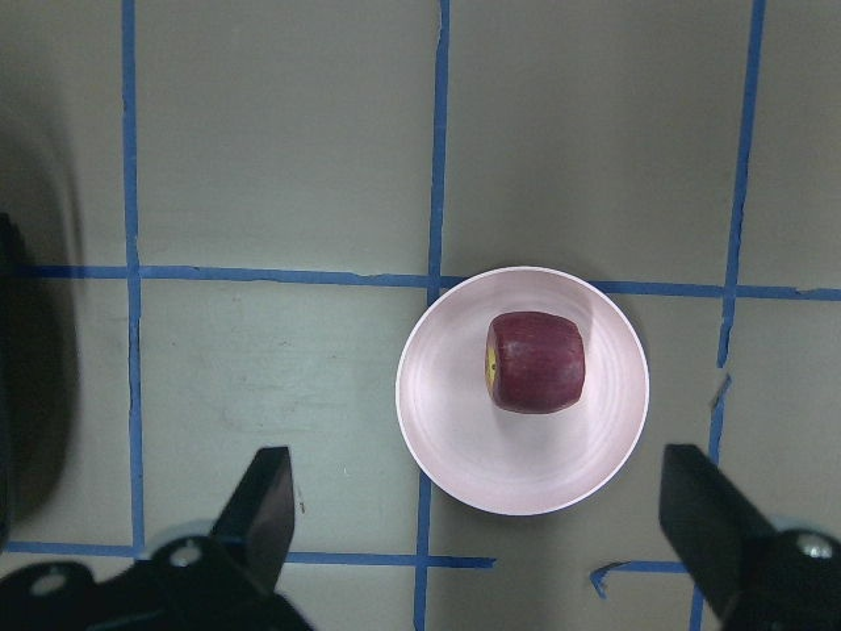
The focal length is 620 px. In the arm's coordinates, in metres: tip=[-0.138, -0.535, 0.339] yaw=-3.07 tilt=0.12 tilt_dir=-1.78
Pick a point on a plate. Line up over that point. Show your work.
Plate: pixel (509, 463)
Where the gripper would land: (442, 325)
Offset right in the image ≈ 0.053 m
Offset up in the image ≈ -0.116 m
Image right, in the arm's axes = (cos(yaw), sin(yaw)) = (cos(-3.07), sin(-3.07)) = (-0.997, -0.072)
Image up, in the arm's axes = (-sin(yaw), cos(yaw)) = (0.072, -0.997)
Move = offset right × image right + offset up × image up = 0.053 × (-0.997, -0.072) + (-0.116) × (0.072, -0.997) = (-0.061, 0.112) m
Target = tip + move = (-0.138, -0.535) + (-0.061, 0.112) = (-0.199, -0.423) m
Distance to move = √((-0.061)² + 0.112²) = 0.128 m
Lined up before moving (within 0.02 m)? 0.128 ≥ 0.02, so no
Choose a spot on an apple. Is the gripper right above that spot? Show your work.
Apple: pixel (535, 368)
Where the gripper would land: (442, 325)
Offset right in the image ≈ 0.060 m
Offset up in the image ≈ -0.023 m
Image right, in the arm's axes = (cos(yaw), sin(yaw)) = (cos(-3.07), sin(-3.07)) = (-0.997, -0.072)
Image up, in the arm's axes = (-sin(yaw), cos(yaw)) = (0.072, -0.997)
Move = offset right × image right + offset up × image up = 0.060 × (-0.997, -0.072) + (-0.023) × (0.072, -0.997) = (-0.061, 0.019) m
Target = tip + move = (-0.138, -0.535) + (-0.061, 0.019) = (-0.199, -0.516) m
Distance to move = √((-0.061)² + 0.019²) = 0.064 m
Lined up (within 0.02 m)? 0.064 ≥ 0.02, so no
